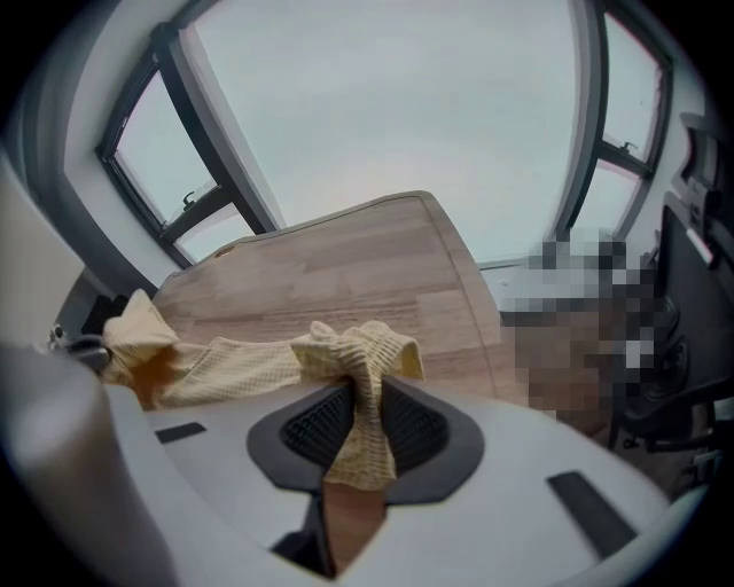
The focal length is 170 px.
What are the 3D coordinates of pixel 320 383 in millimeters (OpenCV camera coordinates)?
(-26, 56, 93)

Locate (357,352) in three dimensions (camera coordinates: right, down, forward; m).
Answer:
(-0.005, 0.040, 0.104)

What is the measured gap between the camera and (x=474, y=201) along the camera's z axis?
26.81 inches

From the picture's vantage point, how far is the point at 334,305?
23.9 centimetres

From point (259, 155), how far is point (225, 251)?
18.01 inches

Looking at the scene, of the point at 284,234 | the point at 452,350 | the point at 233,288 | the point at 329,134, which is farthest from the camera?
the point at 329,134

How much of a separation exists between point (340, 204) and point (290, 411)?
0.829 m

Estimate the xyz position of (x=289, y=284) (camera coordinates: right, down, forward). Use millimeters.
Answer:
(-136, -8, 294)

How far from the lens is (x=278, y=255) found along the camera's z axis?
374mm

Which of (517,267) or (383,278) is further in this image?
(517,267)

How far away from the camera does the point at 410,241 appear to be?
0.933 feet

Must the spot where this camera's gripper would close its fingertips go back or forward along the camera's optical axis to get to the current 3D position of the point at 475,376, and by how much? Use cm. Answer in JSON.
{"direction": "forward", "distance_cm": 3.4}

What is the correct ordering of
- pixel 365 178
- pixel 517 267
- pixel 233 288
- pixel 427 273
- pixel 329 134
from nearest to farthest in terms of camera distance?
pixel 427 273
pixel 233 288
pixel 329 134
pixel 365 178
pixel 517 267

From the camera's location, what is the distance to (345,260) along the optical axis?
294mm

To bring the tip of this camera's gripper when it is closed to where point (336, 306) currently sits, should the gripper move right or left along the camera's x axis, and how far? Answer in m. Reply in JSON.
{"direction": "left", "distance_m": 0.033}

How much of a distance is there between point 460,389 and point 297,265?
1.059 ft

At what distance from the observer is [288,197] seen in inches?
28.84

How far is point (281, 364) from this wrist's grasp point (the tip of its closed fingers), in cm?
11.6

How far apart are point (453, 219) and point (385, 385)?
2.916 feet

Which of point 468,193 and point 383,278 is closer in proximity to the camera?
point 383,278

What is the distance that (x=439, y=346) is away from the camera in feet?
0.554

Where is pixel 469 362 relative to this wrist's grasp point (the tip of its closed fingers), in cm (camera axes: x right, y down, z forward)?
(11.2, 2.1, 4.4)

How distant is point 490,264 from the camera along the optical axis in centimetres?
92.8

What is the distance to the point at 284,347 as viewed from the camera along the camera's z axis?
0.649 feet

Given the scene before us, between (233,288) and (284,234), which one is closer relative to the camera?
(233,288)

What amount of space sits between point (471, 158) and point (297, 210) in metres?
0.828

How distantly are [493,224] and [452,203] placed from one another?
11.10 inches
